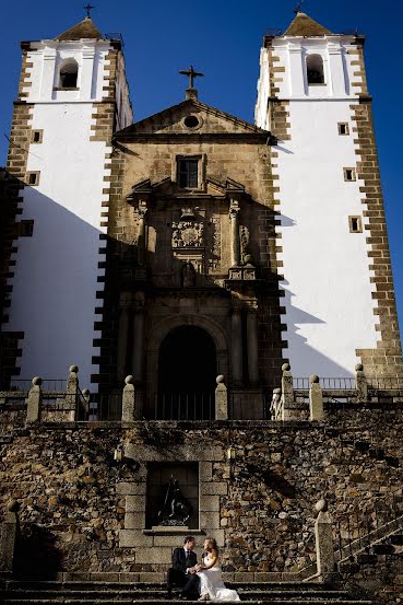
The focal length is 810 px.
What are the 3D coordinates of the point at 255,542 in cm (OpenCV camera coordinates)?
(99, 443, 1494)

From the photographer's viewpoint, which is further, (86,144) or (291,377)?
(86,144)

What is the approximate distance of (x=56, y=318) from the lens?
20.6m

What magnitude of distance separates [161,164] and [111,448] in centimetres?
985

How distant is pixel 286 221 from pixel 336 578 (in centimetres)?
1103

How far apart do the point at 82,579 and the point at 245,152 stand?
1320cm

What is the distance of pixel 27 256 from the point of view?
21.5 meters

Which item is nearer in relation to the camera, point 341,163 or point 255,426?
point 255,426

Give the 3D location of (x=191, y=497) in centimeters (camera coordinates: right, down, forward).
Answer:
(-19, 376, 1558)

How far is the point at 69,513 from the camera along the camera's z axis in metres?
15.1

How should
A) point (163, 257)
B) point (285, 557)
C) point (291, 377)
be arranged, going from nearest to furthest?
point (285, 557)
point (291, 377)
point (163, 257)

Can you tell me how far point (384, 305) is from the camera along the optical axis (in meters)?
20.8

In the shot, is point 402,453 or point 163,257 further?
point 163,257

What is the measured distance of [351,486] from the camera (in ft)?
51.6

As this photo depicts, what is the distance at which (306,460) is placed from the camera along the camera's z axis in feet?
52.3

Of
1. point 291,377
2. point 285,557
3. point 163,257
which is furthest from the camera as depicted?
point 163,257

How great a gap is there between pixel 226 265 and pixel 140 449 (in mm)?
7025

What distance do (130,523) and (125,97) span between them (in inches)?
627

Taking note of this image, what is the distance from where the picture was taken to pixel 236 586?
13339 mm

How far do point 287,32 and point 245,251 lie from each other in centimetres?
890

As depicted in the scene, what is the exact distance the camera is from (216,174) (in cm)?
2280

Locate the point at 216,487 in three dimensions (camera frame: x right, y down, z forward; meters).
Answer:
(0.29, 3.55, 15.50)

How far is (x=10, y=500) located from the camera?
15.1 meters
